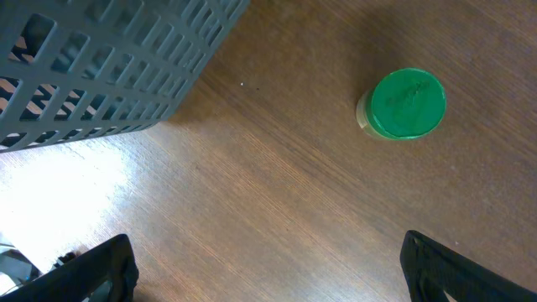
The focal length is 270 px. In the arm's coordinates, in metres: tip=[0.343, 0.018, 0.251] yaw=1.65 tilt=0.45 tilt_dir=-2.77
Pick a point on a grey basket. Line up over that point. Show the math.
Grey basket: pixel (103, 62)
Going straight down, the gripper lands at: (296, 173)
Gap right in the image ≈ -0.124 m
Gap up in the image ≈ 0.091 m
Image right, in the arm's axes = (cos(yaw), sin(yaw)) = (cos(1.65), sin(1.65)) = (-0.079, 0.997)
Image up, in the arm's axes = (-sin(yaw), cos(yaw)) = (-0.997, -0.079)
Move = gap right × image right + gap up × image up = -0.124 × (-0.079, 0.997) + 0.091 × (-0.997, -0.079) = (-0.081, -0.131) m
Goal = tip + move = (0.343, 0.018) + (-0.081, -0.131) = (0.262, -0.113) m
Distance to move = √((-0.081)² + (-0.131)²) = 0.154 m
Lined up to begin with (within 0.02 m)? 0.154 ≥ 0.02, so no
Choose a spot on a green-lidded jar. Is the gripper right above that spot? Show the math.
Green-lidded jar: pixel (399, 108)
Going straight down, the gripper lands at: (296, 173)
Gap right in the image ≈ 0.098 m
Gap up in the image ≈ 0.072 m
Image right, in the arm's axes = (cos(yaw), sin(yaw)) = (cos(1.65), sin(1.65)) = (-0.079, 0.997)
Image up, in the arm's axes = (-sin(yaw), cos(yaw)) = (-0.997, -0.079)
Move = gap right × image right + gap up × image up = 0.098 × (-0.079, 0.997) + 0.072 × (-0.997, -0.079) = (-0.080, 0.092) m
Goal = tip + move = (0.343, 0.018) + (-0.080, 0.092) = (0.263, 0.110) m
Distance to move = √((-0.080)² + 0.092²) = 0.122 m
Lined up (within 0.02 m)? 0.122 ≥ 0.02, so no
